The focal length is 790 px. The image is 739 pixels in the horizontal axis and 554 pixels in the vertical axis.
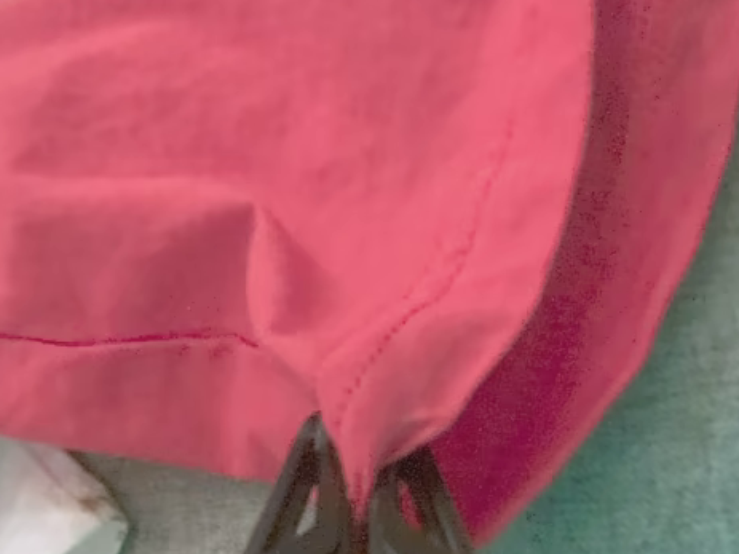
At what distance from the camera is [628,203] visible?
0.403 ft

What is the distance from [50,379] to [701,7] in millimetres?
125

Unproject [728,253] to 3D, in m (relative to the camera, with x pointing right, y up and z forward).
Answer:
(0.052, 0.003, 0.115)

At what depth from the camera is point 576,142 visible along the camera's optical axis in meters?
0.115

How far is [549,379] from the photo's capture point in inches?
4.46

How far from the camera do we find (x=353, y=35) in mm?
143

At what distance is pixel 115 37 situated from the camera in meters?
0.152

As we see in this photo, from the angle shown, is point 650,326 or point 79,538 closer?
point 650,326

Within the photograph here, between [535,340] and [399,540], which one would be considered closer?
[399,540]

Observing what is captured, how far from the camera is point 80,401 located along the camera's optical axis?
13.5 cm

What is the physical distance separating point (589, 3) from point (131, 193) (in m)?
0.080

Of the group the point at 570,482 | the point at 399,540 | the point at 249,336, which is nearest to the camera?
the point at 399,540

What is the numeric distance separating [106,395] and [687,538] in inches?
3.73

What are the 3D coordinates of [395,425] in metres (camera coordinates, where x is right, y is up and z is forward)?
(0.003, -0.019, 0.098)

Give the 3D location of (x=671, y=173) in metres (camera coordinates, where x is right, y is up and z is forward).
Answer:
(0.046, 0.015, 0.123)

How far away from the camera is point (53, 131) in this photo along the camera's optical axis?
0.146 m

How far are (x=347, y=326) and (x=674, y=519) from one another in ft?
0.171

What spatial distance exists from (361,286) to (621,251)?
3.9 centimetres

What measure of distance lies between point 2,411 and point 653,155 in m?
0.118

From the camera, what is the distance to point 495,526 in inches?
4.11

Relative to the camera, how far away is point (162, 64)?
148mm

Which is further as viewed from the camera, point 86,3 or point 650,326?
point 86,3

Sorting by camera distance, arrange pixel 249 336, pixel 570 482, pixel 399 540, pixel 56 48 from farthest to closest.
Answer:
1. pixel 56 48
2. pixel 249 336
3. pixel 570 482
4. pixel 399 540
